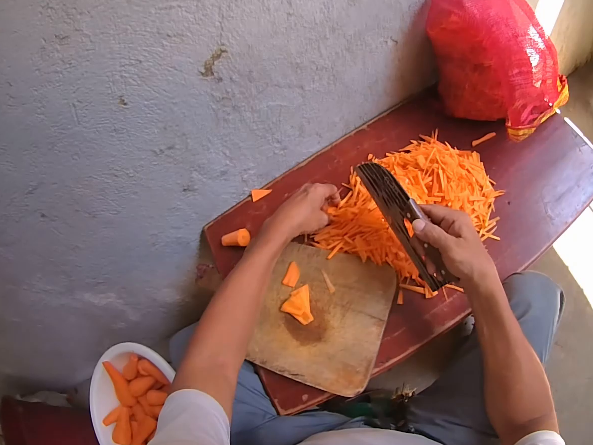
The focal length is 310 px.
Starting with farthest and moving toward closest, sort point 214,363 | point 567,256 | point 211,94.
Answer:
1. point 567,256
2. point 211,94
3. point 214,363

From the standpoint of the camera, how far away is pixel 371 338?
46.4 centimetres

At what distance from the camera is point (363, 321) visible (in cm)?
47.7

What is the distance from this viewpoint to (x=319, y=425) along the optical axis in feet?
1.520

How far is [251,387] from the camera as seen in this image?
515 mm

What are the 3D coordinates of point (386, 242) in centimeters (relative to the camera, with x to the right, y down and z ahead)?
(14.7, 3.4, 48.8)

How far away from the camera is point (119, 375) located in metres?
0.604

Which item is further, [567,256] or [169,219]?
[567,256]

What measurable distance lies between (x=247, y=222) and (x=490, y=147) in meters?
0.544

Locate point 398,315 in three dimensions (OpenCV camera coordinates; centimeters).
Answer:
(17.3, 16.2, 49.2)

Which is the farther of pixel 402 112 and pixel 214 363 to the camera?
pixel 402 112

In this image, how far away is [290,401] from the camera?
1.601 ft

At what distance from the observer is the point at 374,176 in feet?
1.496

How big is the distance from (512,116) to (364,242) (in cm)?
36.7

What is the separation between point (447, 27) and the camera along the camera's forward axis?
461mm

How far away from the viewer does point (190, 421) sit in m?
0.261

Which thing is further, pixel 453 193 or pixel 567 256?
pixel 567 256

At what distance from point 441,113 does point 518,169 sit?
21.4 centimetres

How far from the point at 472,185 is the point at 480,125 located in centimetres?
18.1

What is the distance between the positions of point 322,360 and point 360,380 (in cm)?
7.1

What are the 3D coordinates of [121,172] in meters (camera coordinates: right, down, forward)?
(-0.319, -0.086, 0.490)

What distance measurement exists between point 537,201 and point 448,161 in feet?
0.712

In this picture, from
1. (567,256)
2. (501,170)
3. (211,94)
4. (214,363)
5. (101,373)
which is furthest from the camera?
(567,256)
